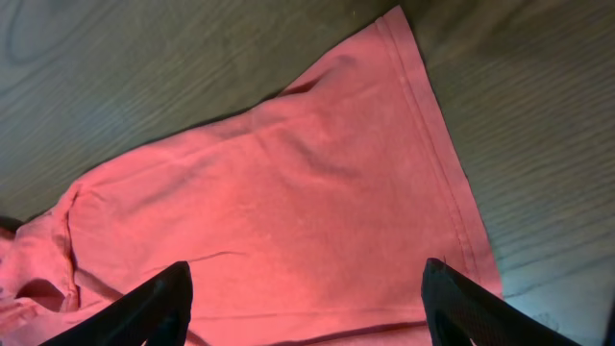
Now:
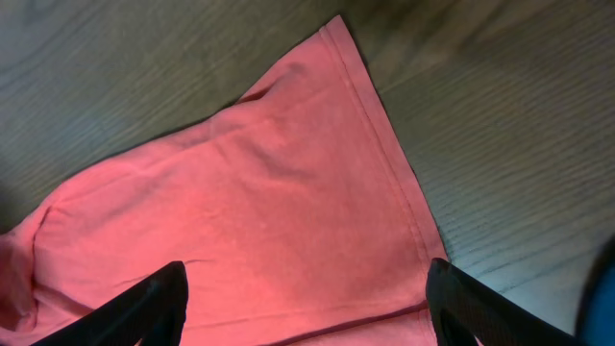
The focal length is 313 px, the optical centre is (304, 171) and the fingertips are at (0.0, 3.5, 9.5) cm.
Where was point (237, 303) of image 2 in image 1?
[268, 297]
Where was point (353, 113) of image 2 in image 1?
[405, 112]
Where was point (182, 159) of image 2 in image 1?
[220, 149]
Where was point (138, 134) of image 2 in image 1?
[160, 121]
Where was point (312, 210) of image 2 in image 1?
[354, 209]
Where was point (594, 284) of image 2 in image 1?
out of view
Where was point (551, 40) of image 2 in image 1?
[595, 24]
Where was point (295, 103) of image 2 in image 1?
[343, 97]
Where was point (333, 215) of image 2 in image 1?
[376, 217]
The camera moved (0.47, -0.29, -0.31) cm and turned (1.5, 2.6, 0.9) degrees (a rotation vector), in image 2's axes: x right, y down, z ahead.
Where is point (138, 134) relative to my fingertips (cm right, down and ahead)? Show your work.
In image 1: (160, 121)
Lens distortion: small
Without the rotation = (160, 121) rotated by (-1.5, -2.6, -0.9) degrees = (142, 131)
Parallax in x = 142 - 138 = 4 px, too small to triangulate
Depth by eye: about 29.7 cm
Right of the camera: about -15.9 cm
Down from the camera: about -3.6 cm
From the fingertips = (right, down, depth) - fingertips = (-15.9, -3.6, 29.7) - (0.0, 3.5, 9.5) = (-15.9, -7.1, 20.2) cm
Between the fingers? no
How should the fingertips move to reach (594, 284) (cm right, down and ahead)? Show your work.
In image 1: out of view, so can't triangulate
Depth by eye: about 19.6 cm
Right of the camera = (x - centre x) * depth / focal length = (594 - 304) * 19.6 / 313 = 18.2 cm
Down from the camera = (y - centre y) * depth / focal length = (284 - 171) * 19.6 / 313 = 7.1 cm
From the fingertips = (right, down, depth) - fingertips = (18.2, 7.1, 19.6) - (0.0, 3.5, 9.5) = (18.2, 3.6, 10.1) cm
Between the fingers? no
